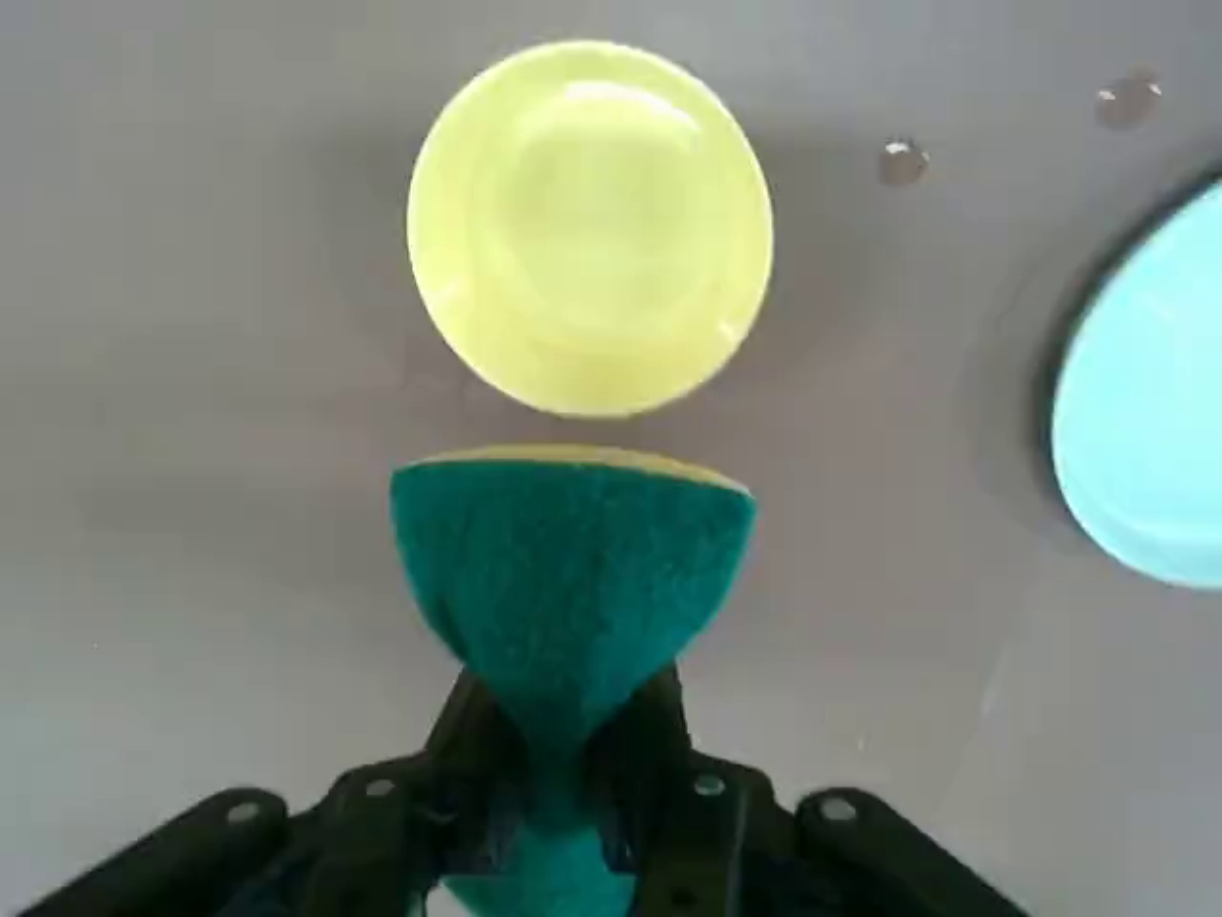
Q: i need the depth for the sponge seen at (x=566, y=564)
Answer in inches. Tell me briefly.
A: Roughly 4.8 inches from the viewpoint.
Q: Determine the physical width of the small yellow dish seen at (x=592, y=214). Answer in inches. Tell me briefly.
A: I'd put it at 4.6 inches.
